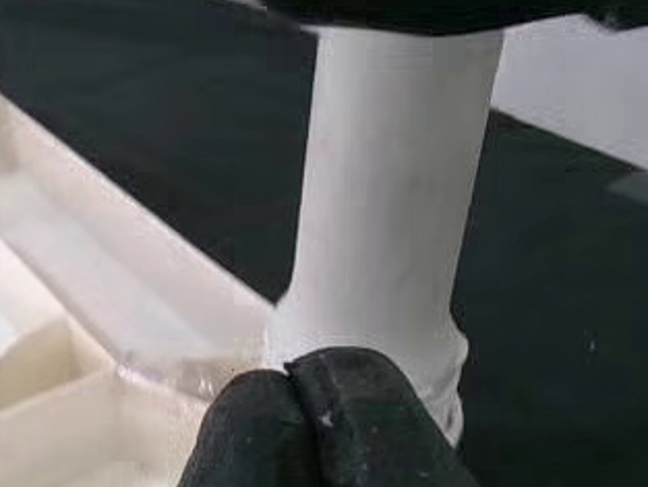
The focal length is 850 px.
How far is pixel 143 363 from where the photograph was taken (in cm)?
21.0

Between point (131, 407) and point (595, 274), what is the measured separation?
20.9cm

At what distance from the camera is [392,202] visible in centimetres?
17.5

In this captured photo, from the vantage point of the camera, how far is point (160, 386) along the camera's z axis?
0.204 meters

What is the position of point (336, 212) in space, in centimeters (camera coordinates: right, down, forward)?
(0.2, -0.7, 18.0)

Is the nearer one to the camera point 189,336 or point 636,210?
point 189,336

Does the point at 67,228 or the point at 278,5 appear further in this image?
the point at 67,228

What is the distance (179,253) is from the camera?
0.912 feet

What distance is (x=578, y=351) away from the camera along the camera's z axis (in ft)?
0.978

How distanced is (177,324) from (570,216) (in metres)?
0.195

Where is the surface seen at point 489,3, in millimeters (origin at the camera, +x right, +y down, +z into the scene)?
(20, -29, 105)

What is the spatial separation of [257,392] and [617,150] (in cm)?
40.5

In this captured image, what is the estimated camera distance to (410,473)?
0.222 feet

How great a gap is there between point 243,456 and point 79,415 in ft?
0.490

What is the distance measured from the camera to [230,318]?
0.261 metres

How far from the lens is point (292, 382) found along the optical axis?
3.43 inches

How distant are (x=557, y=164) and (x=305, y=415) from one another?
37.9 cm

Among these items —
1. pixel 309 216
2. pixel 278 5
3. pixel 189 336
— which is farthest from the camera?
pixel 189 336

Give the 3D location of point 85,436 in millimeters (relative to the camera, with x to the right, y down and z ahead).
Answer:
(-62, 50, 211)

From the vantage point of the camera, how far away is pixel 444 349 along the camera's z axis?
0.659 feet

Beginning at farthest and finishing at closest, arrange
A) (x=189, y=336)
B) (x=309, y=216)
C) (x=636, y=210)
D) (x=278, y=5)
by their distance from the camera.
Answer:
(x=636, y=210) → (x=189, y=336) → (x=309, y=216) → (x=278, y=5)

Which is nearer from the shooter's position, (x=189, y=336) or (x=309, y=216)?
(x=309, y=216)

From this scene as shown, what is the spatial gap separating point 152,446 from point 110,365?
2.4cm
